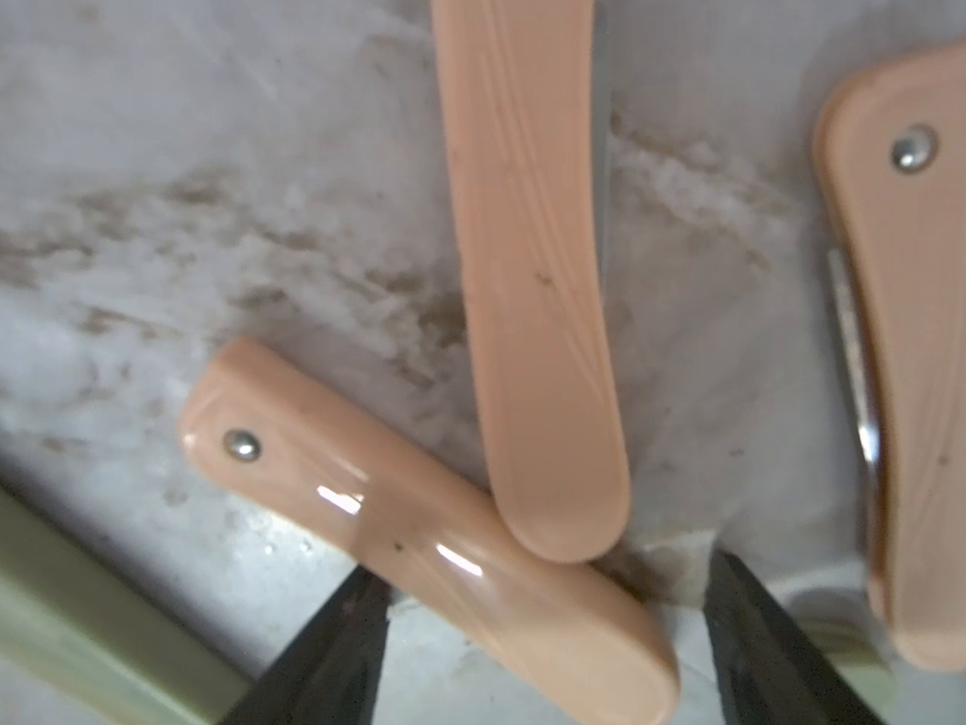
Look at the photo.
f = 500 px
The real-world distance between the longer pink knife at (526,239) and the slanted pink knife at (427,543) is approximately 50 mm.
